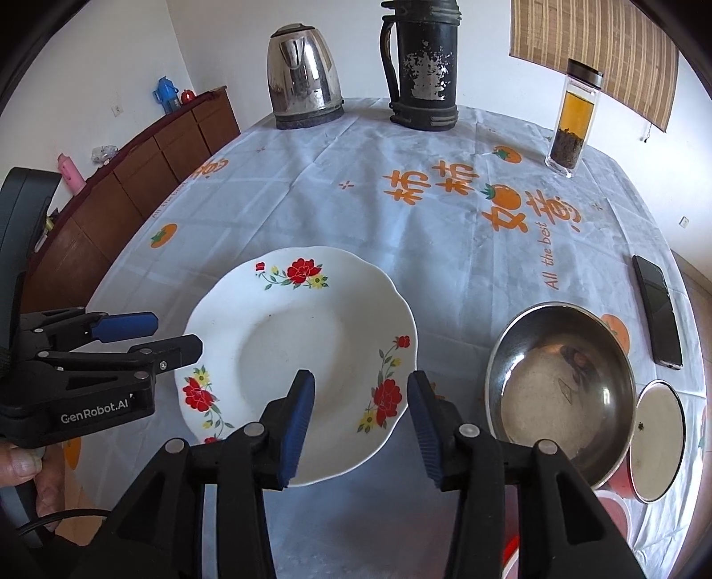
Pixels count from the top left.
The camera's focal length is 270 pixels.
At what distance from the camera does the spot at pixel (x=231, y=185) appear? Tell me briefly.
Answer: Approximately 0.379 m.
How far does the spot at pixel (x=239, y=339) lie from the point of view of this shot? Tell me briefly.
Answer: Close to 0.207 m.
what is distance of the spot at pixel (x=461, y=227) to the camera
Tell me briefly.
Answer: Approximately 0.275 m.
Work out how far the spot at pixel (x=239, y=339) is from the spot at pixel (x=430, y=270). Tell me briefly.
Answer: Close to 0.180 m.
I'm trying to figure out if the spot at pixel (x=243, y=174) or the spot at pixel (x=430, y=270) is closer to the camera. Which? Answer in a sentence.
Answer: The spot at pixel (x=430, y=270) sits closer.
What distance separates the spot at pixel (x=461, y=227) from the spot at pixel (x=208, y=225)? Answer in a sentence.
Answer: The distance is about 0.328 m.
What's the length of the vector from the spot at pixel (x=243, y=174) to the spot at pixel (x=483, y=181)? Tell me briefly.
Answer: Somewhere around 0.376 m.
